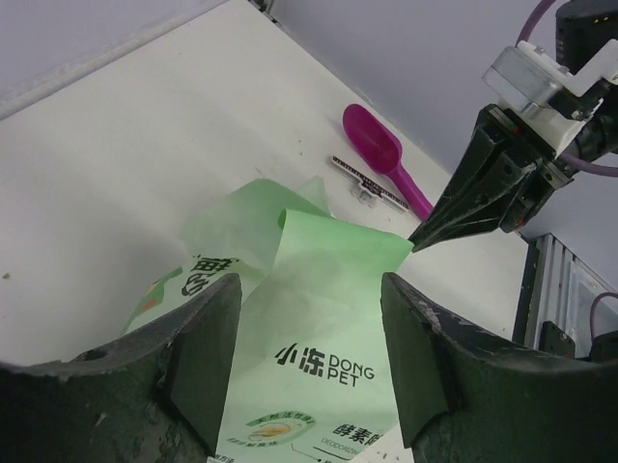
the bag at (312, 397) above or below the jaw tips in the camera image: below
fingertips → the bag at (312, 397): 8.1 cm
